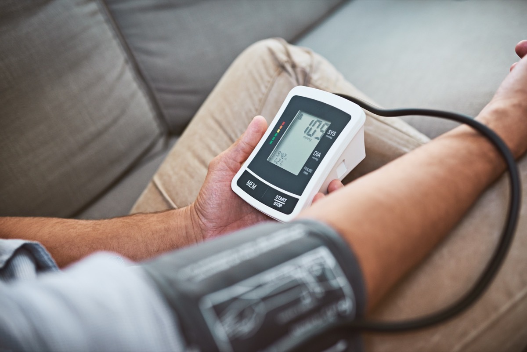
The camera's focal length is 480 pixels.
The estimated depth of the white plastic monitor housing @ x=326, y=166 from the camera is 39.5cm.
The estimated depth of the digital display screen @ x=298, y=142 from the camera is 42.1cm.
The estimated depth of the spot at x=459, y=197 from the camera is 31.9cm.
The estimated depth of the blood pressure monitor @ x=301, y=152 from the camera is 41.6cm.
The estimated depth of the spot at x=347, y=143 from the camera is 39.9cm.
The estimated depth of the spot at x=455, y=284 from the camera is 30.3cm.
